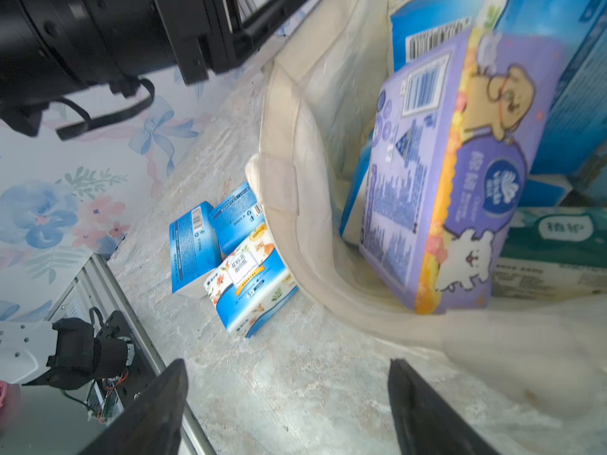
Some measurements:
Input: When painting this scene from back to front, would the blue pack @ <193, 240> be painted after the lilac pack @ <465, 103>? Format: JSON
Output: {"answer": "no"}
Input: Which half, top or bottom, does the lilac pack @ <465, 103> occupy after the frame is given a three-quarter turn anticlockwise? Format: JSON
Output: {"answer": "bottom"}
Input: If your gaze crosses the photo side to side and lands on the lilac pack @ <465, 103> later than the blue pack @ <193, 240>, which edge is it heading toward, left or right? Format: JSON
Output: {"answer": "right"}
